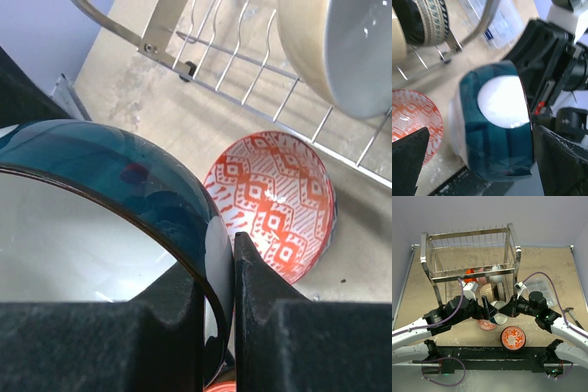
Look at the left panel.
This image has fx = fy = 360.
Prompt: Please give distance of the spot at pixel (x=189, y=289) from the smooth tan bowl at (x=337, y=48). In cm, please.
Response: 13.2cm

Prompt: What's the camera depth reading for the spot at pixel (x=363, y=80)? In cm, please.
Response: 18.1cm

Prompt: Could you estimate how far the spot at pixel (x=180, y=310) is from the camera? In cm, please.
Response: 7.0cm

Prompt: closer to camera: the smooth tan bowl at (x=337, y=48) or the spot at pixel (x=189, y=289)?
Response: the spot at pixel (x=189, y=289)

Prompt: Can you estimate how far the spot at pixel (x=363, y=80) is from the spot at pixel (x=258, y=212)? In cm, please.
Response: 14.6cm

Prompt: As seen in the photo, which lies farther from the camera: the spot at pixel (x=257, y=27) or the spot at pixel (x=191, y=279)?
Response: the spot at pixel (x=257, y=27)

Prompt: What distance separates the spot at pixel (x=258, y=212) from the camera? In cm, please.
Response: 30.1cm

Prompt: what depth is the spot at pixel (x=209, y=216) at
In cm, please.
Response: 11.4cm

